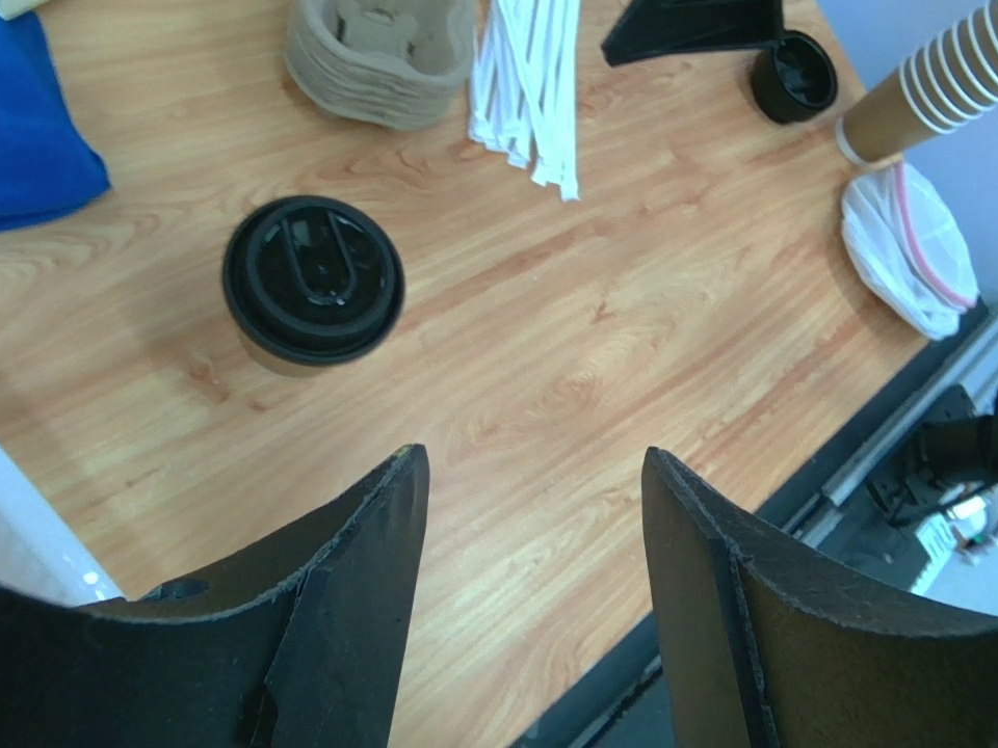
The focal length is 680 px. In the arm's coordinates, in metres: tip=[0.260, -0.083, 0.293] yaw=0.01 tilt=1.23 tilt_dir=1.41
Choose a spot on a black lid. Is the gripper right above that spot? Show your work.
Black lid: at (313, 271)
Spot straight below the gripper: (329, 546)
Error right in the image ≈ -0.037 m
Error up in the image ≈ 0.123 m
Image right, in the arm's axes = (cos(yaw), sin(yaw)) = (cos(0.01), sin(0.01)) = (1.000, 0.010)
Image up, in the arm's axes = (-sin(yaw), cos(yaw)) = (-0.010, 1.000)
Move = error right × image right + error up × image up = -0.037 × (1.000, 0.010) + 0.123 × (-0.010, 1.000) = (-0.038, 0.123) m
New position = tip + move = (0.260, -0.083) + (-0.038, 0.123) = (0.222, 0.040) m
Distance to move = √((-0.038)² + 0.123²) = 0.129 m
Lined up (within 0.02 m)? 0.129 ≥ 0.02, so no
